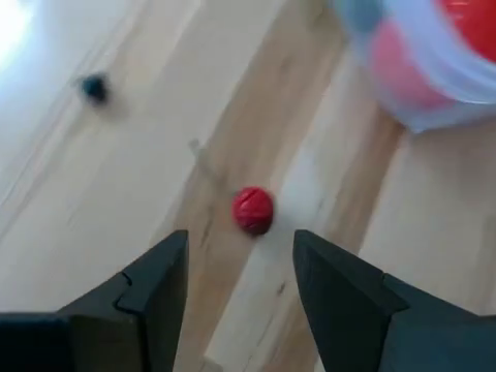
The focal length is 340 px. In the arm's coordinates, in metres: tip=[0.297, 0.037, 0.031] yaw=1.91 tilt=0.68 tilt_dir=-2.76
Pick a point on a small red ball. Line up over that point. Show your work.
Small red ball: pixel (253, 210)
Spot straight below the gripper: (244, 263)
Gap right in the image ≈ 0.004 m
Gap up in the image ≈ 0.022 m
Image right, in the arm's axes = (cos(yaw), sin(yaw)) = (cos(1.91), sin(1.91)) = (-0.333, 0.943)
Image up, in the arm's axes = (-sin(yaw), cos(yaw)) = (-0.943, -0.333)
Move = gap right × image right + gap up × image up = 0.004 × (-0.333, 0.943) + 0.022 × (-0.943, -0.333) = (-0.022, -0.004) m
Goal = tip + move = (0.297, 0.037) + (-0.022, -0.004) = (0.275, 0.033) m
Distance to move = √((-0.022)² + (-0.004)²) = 0.022 m
Lined up already (within 0.02 m)? 0.022 ≥ 0.02, so no
